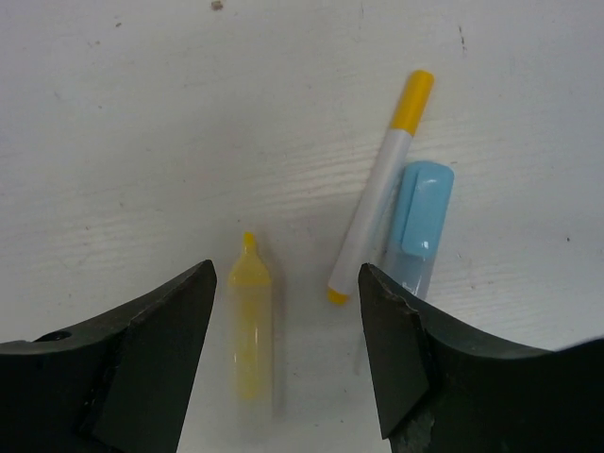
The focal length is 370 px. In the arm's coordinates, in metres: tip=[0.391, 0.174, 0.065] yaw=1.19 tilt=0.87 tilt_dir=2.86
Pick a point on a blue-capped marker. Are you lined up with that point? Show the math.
Blue-capped marker: at (420, 221)
Going straight down, the gripper lands at: (301, 261)
Offset right in the picture ≈ 0.059 m
Offset up in the picture ≈ 0.022 m
Picture right, in the arm's axes = (cos(yaw), sin(yaw)) = (cos(1.19), sin(1.19)) = (0.372, 0.928)
Picture up, in the arm's axes = (-sin(yaw), cos(yaw)) = (-0.928, 0.372)
Move = offset right * picture right + offset up * picture up = 0.059 * (0.372, 0.928) + 0.022 * (-0.928, 0.372) = (0.002, 0.063) m
New position = tip + move = (0.391, 0.174) + (0.002, 0.063) = (0.393, 0.237) m
Distance to move = sqrt(0.002^2 + 0.063^2) = 0.063 m
Lined up (within 0.02 m)? 0.063 >= 0.02, so no
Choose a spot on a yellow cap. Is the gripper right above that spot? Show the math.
Yellow cap: at (412, 102)
Going straight down, the gripper lands at: (301, 261)
Offset right in the picture ≈ 0.056 m
Offset up in the picture ≈ 0.080 m
Picture right, in the arm's axes = (cos(yaw), sin(yaw)) = (cos(1.19), sin(1.19)) = (0.372, 0.928)
Picture up, in the arm's axes = (-sin(yaw), cos(yaw)) = (-0.928, 0.372)
Move = offset right * picture right + offset up * picture up = 0.056 * (0.372, 0.928) + 0.080 * (-0.928, 0.372) = (-0.053, 0.082) m
New position = tip + move = (0.391, 0.174) + (-0.053, 0.082) = (0.338, 0.256) m
Distance to move = sqrt((-0.053)^2 + 0.082^2) = 0.098 m
Lined up (within 0.02 m)? 0.098 >= 0.02, so no
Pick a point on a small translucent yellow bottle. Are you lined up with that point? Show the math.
Small translucent yellow bottle: at (252, 330)
Going straight down, the gripper lands at: (301, 261)
Offset right in the picture ≈ -0.024 m
Offset up in the picture ≈ -0.035 m
Picture right, in the arm's axes = (cos(yaw), sin(yaw)) = (cos(1.19), sin(1.19)) = (0.372, 0.928)
Picture up, in the arm's axes = (-sin(yaw), cos(yaw)) = (-0.928, 0.372)
Move = offset right * picture right + offset up * picture up = -0.024 * (0.372, 0.928) + (-0.035) * (-0.928, 0.372) = (0.024, -0.035) m
New position = tip + move = (0.391, 0.174) + (0.024, -0.035) = (0.415, 0.139) m
Distance to move = sqrt(0.024^2 + (-0.035)^2) = 0.042 m
Lined up (within 0.02 m)? 0.042 >= 0.02, so no
